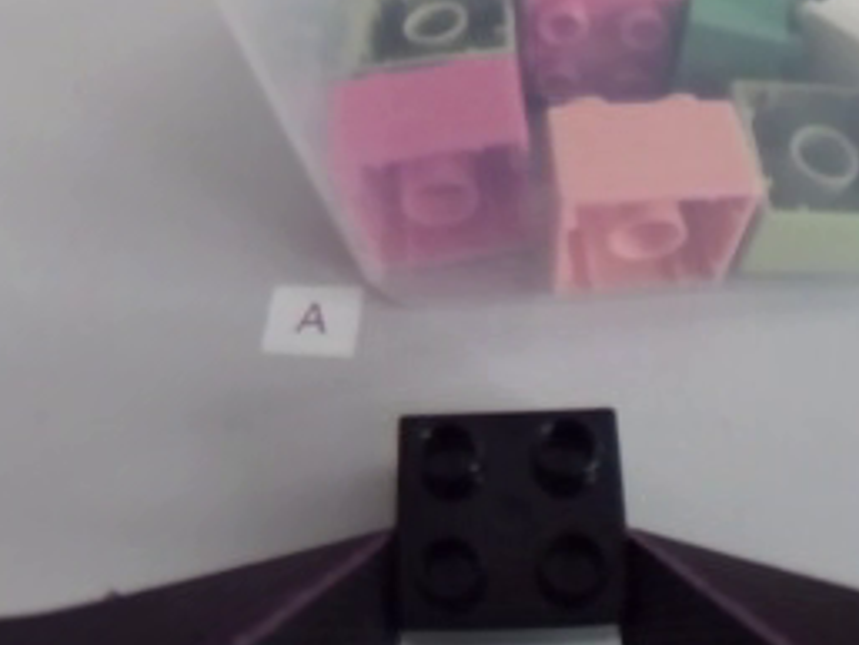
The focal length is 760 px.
Jaw opening for the small black duplo brick at (513, 509)? -> 3.1 centimeters
Depth of the small black duplo brick at (513, 509) from the viewer? -> 10.0 centimeters
